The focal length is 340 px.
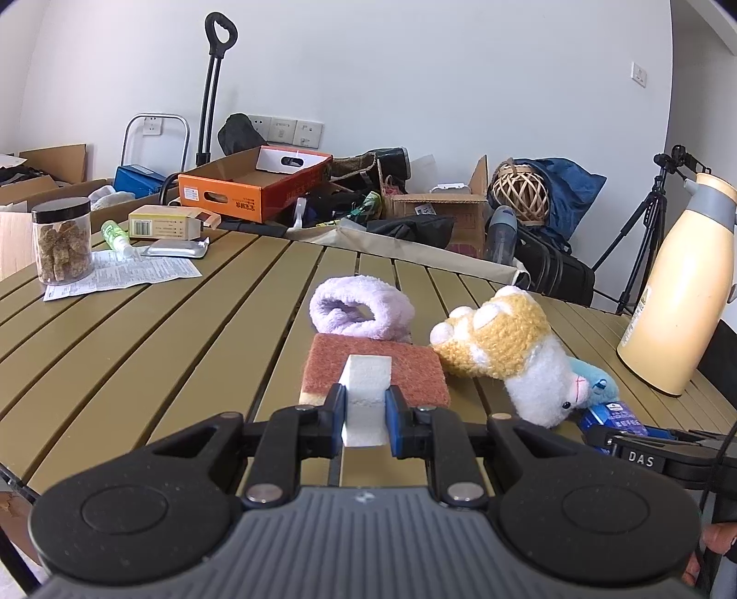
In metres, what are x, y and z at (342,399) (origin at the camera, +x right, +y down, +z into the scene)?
(-0.009, 0.034, 0.126)

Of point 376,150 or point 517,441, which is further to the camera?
point 376,150

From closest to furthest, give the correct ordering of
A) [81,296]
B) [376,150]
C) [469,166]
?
[81,296], [376,150], [469,166]

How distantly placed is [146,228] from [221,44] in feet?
2.07

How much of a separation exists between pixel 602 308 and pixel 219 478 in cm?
151.3

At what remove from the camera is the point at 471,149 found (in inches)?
40.16

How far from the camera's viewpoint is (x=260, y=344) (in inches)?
11.40

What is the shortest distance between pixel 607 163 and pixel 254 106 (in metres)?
1.31

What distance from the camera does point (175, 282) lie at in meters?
0.36

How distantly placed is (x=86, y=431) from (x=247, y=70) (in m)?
1.17

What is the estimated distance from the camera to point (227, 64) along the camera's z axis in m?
0.88

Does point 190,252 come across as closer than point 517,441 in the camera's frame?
No

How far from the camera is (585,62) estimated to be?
0.85 m

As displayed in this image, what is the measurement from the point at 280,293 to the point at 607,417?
14.27 inches

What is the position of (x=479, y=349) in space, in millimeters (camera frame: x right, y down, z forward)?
(80, 30, 236)

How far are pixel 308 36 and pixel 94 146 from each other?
0.94 metres

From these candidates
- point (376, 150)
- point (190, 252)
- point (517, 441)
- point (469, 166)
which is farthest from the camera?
point (469, 166)

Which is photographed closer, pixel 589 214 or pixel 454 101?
pixel 454 101

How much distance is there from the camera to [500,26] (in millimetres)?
825

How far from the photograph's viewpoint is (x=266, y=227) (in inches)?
24.52

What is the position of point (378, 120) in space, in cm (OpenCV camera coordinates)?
(3.5, -60.0, 98.9)

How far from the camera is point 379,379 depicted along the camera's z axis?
0.457 feet

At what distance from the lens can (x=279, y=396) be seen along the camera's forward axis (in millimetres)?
237
